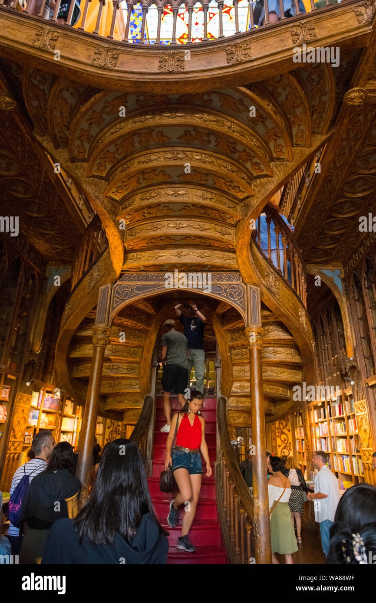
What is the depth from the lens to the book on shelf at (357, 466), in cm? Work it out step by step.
Opposite edges: (356, 456), (358, 475)
Physical span across the line of sight ≈ 30.8 cm
Span in pixels = √((358 - 356)² + (475 - 456)²) = 19 px
Focal length ≈ 370 px
Depth = focal length · physical span / span in pixels = 370 · 30.8 / 19 = 599.8 cm
